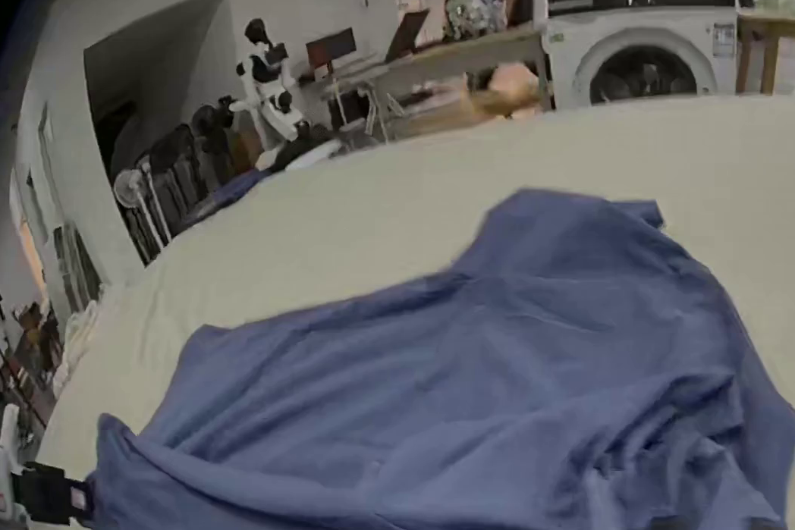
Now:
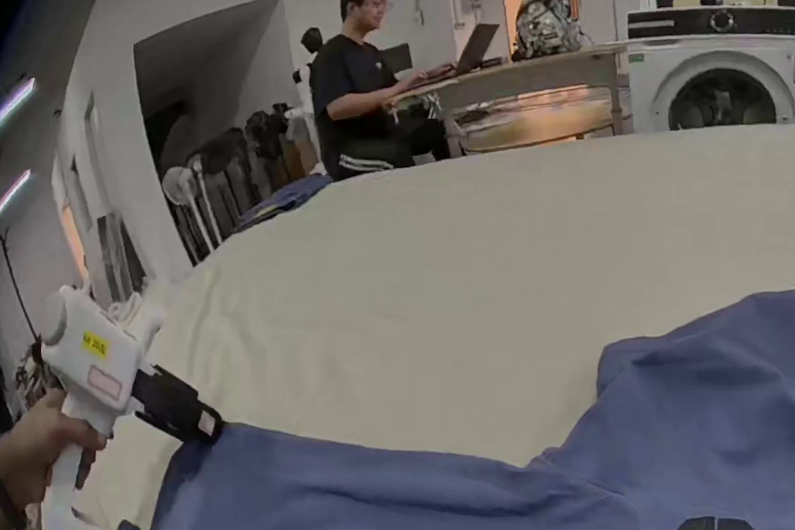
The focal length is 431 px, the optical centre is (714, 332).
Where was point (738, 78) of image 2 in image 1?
[660, 52]
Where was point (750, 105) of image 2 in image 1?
[676, 77]
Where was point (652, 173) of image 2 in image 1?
[541, 153]
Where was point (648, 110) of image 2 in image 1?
[571, 87]
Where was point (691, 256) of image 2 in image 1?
hidden
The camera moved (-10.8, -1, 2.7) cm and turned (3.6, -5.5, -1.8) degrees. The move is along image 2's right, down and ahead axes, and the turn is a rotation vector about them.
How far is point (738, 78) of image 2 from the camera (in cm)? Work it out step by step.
Match in image 1: (660, 52)
Lens distortion: too large to triangulate
Estimated depth ≈ 120.4 cm
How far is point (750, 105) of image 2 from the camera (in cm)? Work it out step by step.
Match in image 1: (676, 77)
Lens distortion: too large to triangulate
Estimated depth ≈ 126.9 cm
